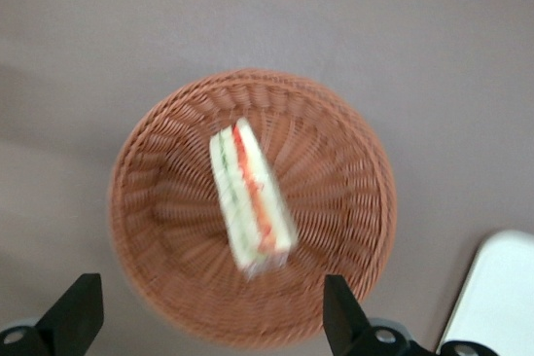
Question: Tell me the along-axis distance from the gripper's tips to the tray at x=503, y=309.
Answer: 25.6 centimeters

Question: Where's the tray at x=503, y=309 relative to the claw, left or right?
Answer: right

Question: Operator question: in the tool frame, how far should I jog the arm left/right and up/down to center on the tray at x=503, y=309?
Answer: right by 32.3 centimeters, then down by 17.1 centimeters

